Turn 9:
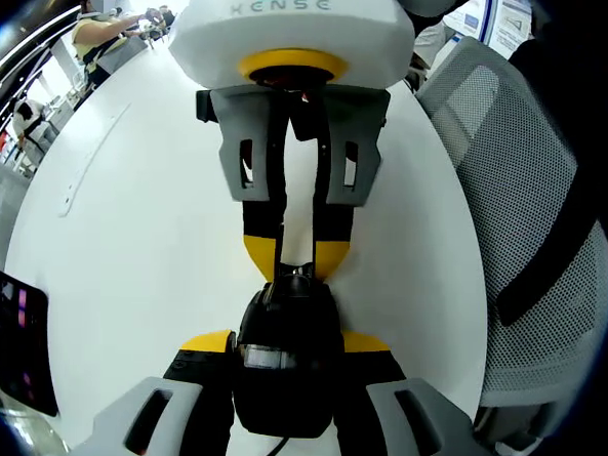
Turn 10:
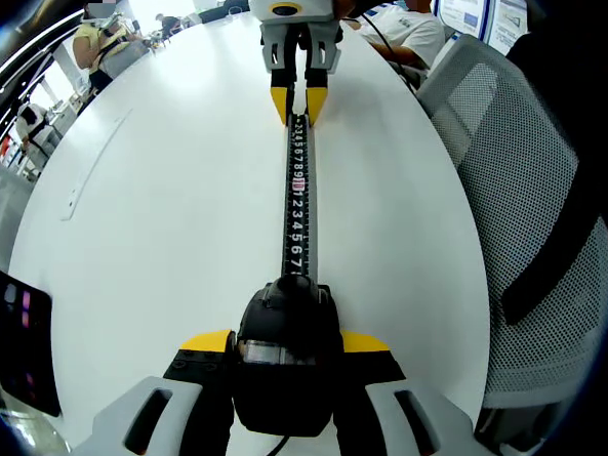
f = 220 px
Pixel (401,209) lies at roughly 19.7 cm from the camera.
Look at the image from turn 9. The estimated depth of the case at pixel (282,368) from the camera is 7.0 cm.
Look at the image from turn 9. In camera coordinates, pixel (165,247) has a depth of 18.3 cm.
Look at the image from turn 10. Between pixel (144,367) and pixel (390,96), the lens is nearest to pixel (144,367).
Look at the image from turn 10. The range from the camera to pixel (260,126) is 25.1 cm.
